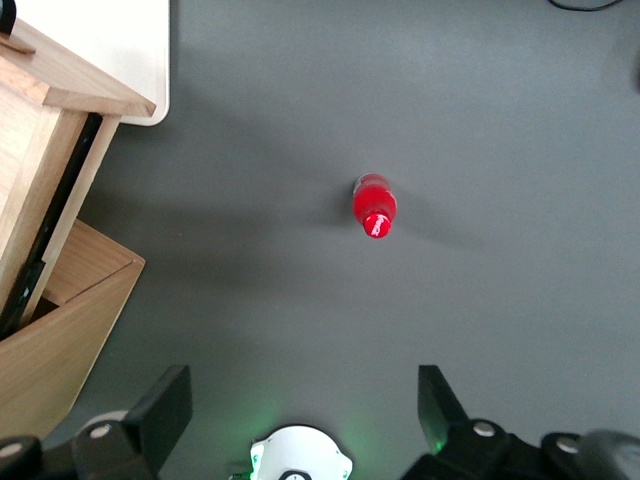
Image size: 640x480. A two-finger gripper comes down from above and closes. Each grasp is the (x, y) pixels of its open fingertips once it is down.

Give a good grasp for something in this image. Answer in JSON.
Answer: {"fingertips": [[351, 218], [400, 204]]}

